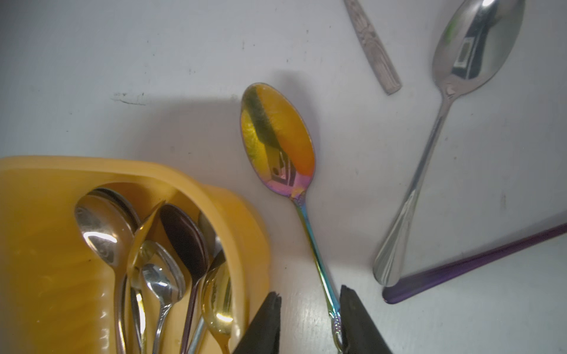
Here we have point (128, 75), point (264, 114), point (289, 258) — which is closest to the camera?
point (264, 114)

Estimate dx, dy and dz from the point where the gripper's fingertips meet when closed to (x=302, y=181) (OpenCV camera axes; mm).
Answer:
(1, -52, 30)

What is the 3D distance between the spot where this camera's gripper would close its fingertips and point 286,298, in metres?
0.05

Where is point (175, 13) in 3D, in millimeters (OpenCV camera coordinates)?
(-92, -124, 155)

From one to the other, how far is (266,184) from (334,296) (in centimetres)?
8.3

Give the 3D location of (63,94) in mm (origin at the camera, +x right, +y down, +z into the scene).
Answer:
(-198, -71, 170)

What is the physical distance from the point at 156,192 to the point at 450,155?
199 mm

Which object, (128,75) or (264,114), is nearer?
(264,114)

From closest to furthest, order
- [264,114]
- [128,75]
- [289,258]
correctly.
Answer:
1. [264,114]
2. [289,258]
3. [128,75]

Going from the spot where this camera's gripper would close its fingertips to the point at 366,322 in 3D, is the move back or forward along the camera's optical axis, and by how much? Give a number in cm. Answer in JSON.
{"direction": "back", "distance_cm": 2.6}

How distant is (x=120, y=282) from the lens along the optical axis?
0.14 metres

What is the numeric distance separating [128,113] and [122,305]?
137 mm

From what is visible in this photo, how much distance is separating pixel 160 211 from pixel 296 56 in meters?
0.14

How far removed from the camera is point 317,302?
5.32 inches

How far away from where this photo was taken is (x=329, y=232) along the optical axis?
0.14 m

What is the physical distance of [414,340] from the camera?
0.13m

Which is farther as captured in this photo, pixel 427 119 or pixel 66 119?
pixel 66 119

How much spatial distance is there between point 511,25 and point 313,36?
0.373 feet

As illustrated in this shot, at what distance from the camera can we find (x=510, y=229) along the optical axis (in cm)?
11.9

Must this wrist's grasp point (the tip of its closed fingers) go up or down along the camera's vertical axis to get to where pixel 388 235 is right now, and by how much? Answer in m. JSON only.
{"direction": "up", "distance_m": 0.019}

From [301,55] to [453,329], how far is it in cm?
19.5

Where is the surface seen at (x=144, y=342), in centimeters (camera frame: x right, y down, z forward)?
(-11.1, 11.1, 14.8)

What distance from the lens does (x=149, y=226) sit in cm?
12.7

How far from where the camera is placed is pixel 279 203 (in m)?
0.14

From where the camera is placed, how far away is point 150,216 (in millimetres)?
130

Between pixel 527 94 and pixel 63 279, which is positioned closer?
pixel 527 94

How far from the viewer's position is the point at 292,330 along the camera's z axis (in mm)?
137
